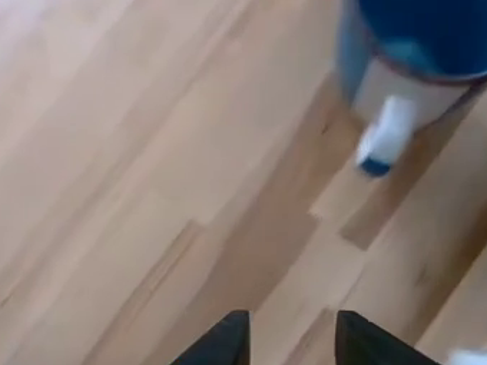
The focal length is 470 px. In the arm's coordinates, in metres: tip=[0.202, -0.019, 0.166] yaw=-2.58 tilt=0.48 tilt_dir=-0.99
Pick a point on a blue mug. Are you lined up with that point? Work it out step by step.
Blue mug: pixel (411, 82)
Spot straight below the gripper: (277, 320)
Offset right in the picture ≈ 0.054 m
Offset up in the picture ≈ 0.102 m
Picture right, in the arm's axes = (cos(yaw), sin(yaw)) = (cos(-2.58), sin(-2.58)) = (-0.846, -0.533)
Picture up, in the arm's axes = (-sin(yaw), cos(yaw)) = (0.533, -0.846)
Move = offset right × picture right + offset up × picture up = 0.054 × (-0.846, -0.533) + 0.102 × (0.533, -0.846) = (0.009, -0.115) m
Target = tip + move = (0.202, -0.019) + (0.009, -0.115) = (0.211, -0.134) m
Length of the move = √(0.009² + (-0.115)²) = 0.115 m
Lined up (within 0.02 m)? 0.115 ≥ 0.02, so no
